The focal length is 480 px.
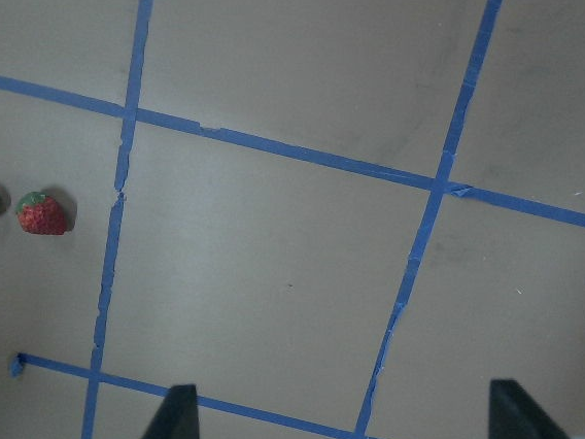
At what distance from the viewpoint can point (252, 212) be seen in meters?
0.38

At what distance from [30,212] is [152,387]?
0.18 m

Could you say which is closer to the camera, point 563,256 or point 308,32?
point 308,32

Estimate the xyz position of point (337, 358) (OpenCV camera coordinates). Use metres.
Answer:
(0.038, 0.119, 0.409)

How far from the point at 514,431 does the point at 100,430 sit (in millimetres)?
423

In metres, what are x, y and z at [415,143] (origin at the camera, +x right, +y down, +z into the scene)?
(0.092, -0.057, 0.357)

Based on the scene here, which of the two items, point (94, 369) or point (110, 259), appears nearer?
point (110, 259)

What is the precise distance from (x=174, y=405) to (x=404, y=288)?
11.18 inches

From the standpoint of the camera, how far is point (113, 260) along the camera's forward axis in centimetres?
40.1

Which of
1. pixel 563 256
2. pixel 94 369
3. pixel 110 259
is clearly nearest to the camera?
pixel 563 256

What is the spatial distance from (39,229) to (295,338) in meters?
0.22

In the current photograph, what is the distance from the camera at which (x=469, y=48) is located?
0.34 m

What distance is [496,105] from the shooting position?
346mm

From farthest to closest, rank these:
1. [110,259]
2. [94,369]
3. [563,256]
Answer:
[94,369] > [110,259] > [563,256]

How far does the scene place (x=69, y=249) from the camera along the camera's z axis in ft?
1.32

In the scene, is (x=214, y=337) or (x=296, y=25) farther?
(x=214, y=337)

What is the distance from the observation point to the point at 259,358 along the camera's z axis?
41.5cm

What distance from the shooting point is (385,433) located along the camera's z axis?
0.42 m

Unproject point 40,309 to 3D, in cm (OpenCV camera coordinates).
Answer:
(-21.8, 7.8, 41.9)

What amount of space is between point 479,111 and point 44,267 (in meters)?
0.37

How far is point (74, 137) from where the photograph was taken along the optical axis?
0.38m

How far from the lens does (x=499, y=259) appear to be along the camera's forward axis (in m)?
0.38
